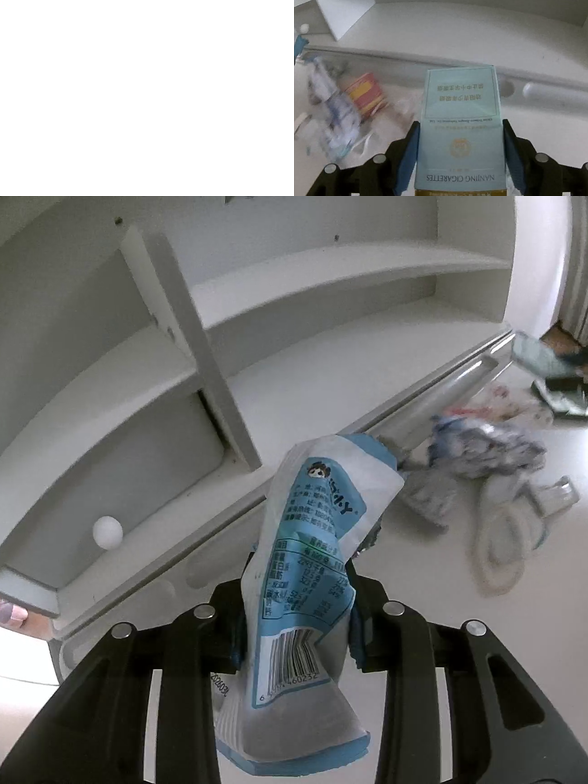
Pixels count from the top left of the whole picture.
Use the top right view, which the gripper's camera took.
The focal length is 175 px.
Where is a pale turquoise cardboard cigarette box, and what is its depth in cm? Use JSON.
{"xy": [461, 132], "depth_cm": 12.0}
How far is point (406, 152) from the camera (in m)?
0.094
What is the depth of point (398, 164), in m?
0.080
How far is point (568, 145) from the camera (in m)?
0.148
